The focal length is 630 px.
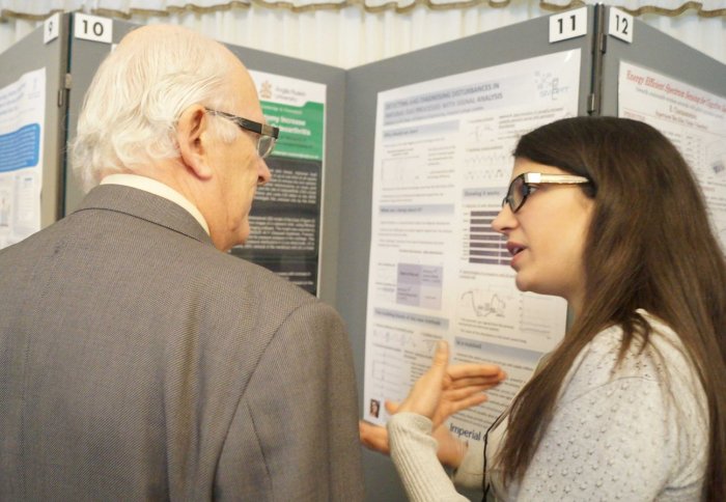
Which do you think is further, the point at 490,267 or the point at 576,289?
the point at 490,267

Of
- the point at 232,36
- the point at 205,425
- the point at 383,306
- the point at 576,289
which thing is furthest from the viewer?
the point at 232,36

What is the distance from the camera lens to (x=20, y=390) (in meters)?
0.75

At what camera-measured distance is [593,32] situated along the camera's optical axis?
120cm

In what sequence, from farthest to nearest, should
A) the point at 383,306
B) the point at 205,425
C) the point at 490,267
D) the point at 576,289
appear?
1. the point at 383,306
2. the point at 490,267
3. the point at 576,289
4. the point at 205,425

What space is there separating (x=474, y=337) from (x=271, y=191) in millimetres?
647

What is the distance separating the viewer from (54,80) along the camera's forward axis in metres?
1.41

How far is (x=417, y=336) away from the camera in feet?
5.12

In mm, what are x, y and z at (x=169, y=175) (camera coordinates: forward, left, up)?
(821, 253, 98)

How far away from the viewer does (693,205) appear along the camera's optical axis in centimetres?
93

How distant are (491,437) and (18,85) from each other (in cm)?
142

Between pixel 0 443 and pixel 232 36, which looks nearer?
pixel 0 443

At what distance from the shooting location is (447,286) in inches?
58.2

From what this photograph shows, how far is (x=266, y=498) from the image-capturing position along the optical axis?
67 centimetres

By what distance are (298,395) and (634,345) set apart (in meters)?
0.43

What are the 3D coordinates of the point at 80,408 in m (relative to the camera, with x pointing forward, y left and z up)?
(0.70, 0.32, -0.18)

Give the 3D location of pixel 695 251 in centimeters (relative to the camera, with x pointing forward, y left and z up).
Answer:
(90, -48, 0)

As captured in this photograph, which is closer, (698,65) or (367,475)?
(698,65)

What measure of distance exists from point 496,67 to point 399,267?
0.54m

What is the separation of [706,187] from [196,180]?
118cm

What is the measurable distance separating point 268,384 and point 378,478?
3.72ft

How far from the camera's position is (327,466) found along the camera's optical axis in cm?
71

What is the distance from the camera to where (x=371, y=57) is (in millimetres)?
2379
